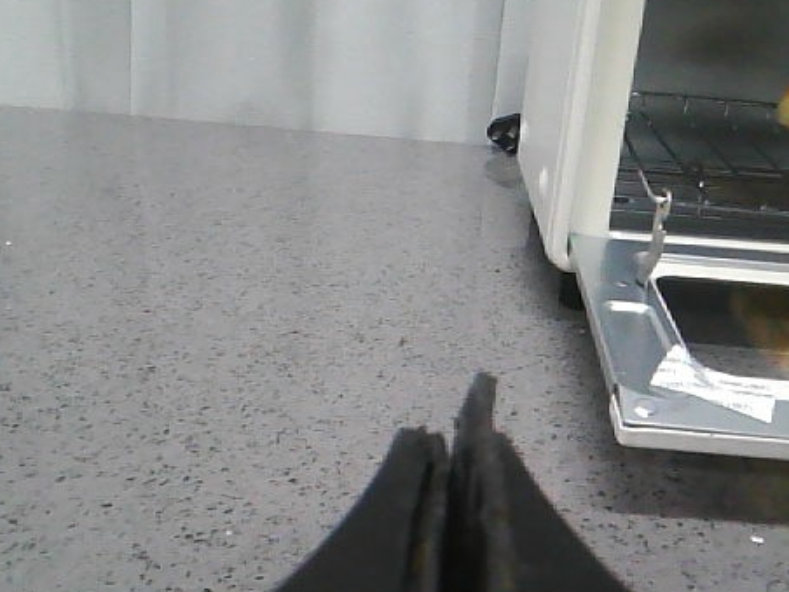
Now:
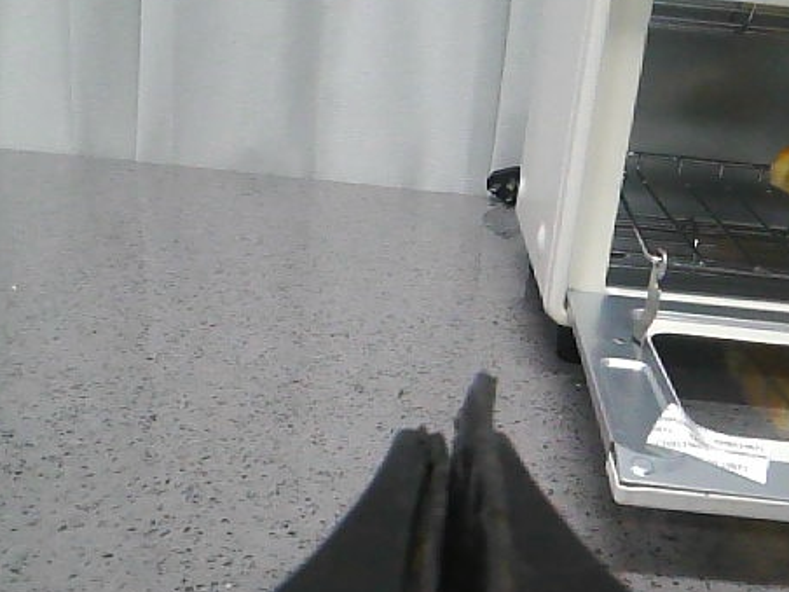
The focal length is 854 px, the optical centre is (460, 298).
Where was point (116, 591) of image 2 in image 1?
[115, 539]
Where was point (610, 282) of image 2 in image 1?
[613, 225]
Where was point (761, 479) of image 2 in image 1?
[767, 418]
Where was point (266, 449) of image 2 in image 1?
[265, 399]
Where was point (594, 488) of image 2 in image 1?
[597, 432]
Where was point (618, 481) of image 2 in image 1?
[622, 422]
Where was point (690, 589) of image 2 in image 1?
[694, 529]
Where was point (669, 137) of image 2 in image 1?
[674, 76]
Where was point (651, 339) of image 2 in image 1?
[655, 282]
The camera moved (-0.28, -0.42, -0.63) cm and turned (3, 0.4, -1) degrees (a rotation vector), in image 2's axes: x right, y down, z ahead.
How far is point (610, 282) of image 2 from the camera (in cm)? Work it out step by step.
Same point in image 1: (613, 225)
Lens distortion: small
Corrected for the turn = (613, 225) rotated by (-3, -0.4, 1) degrees = (607, 273)
Parallax in y = 273 - 282 = -9 px, too small to triangulate
Depth by eye ≈ 42.5 cm
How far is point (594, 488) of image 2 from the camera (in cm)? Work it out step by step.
Same point in image 1: (597, 432)
Lens distortion: small
Corrected for the turn = (597, 432) rotated by (-3, -0.4, 1) degrees = (589, 480)
Parallax in y = 480 - 488 = -8 px, too small to triangulate
Depth by eye ≈ 32.3 cm
